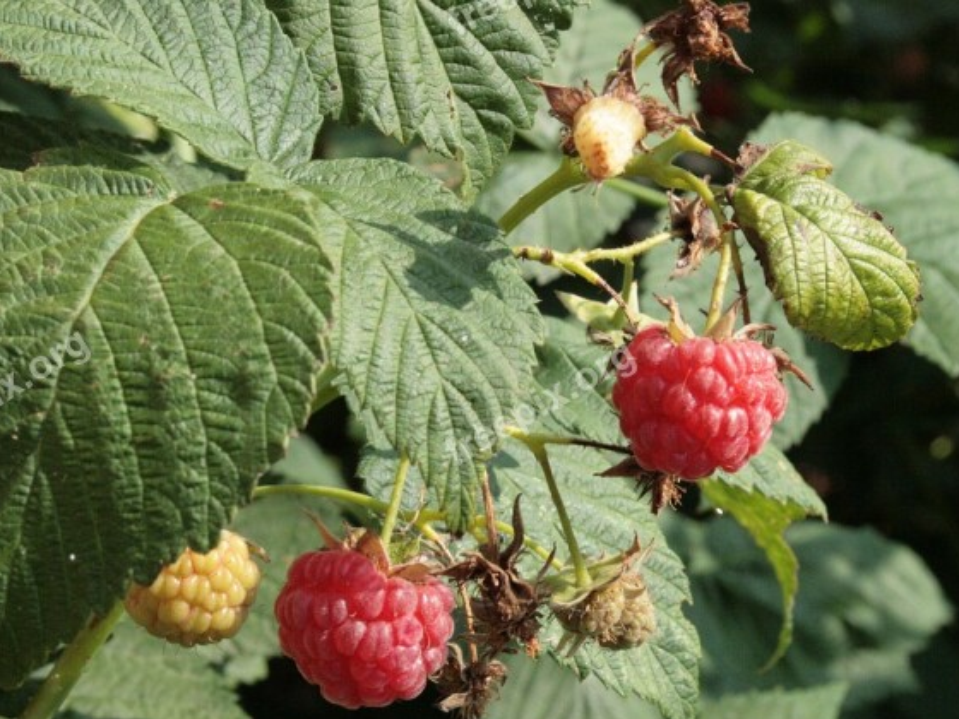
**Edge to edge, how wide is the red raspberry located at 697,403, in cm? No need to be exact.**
It measures about 2 centimetres.

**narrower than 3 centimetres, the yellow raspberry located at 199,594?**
yes

